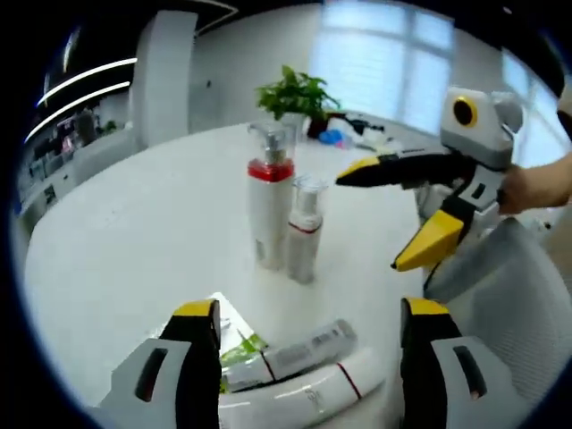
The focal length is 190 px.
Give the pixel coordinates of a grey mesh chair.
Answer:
[509,295]

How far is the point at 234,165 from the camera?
50.3 cm

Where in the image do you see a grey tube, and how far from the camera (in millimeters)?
(304,344), 131 millimeters

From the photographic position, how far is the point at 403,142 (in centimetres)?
185.0

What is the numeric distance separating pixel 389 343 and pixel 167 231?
1.157 ft

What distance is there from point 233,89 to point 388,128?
2.151m

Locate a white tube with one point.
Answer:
(308, 393)

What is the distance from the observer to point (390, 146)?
1.021 metres

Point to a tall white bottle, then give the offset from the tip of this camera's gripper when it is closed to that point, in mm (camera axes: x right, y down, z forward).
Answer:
[270,201], offset (-29, -68, 50)

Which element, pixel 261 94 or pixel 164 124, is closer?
pixel 261 94

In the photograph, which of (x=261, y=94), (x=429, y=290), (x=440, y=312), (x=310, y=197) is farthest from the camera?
(x=261, y=94)

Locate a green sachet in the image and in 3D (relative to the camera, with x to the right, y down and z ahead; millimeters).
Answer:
[237, 351], at (-59, 115, 129)

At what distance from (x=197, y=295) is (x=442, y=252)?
0.776ft

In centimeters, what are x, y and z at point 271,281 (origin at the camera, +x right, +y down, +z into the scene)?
(-4.0, 7.3, 21.8)

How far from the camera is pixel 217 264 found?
225mm

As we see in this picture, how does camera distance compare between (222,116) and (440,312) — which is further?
(222,116)

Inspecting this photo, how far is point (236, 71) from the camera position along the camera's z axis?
1.929m

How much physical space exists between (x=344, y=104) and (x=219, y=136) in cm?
162.1

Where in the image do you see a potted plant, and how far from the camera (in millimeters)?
(295, 94), 766 millimeters

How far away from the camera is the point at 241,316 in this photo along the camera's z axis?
17.3 cm

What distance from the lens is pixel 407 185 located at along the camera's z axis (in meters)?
0.175

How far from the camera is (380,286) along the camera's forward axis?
0.225 metres

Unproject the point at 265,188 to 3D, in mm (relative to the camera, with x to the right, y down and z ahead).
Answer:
(-35, -29, 167)
